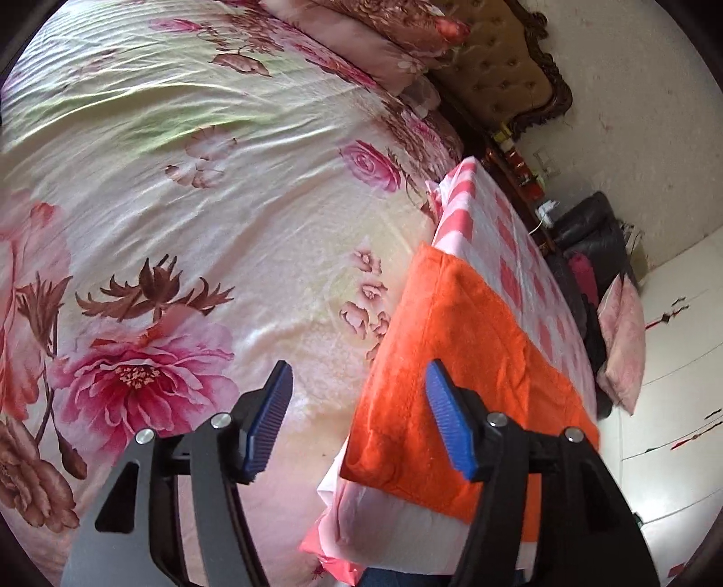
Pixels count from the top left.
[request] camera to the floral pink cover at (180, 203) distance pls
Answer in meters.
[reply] 0.209
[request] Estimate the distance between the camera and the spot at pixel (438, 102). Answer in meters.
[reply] 1.004
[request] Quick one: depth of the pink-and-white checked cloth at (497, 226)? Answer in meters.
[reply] 0.349
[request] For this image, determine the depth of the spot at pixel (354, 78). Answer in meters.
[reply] 0.605
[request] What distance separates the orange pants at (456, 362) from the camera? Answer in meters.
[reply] 0.160
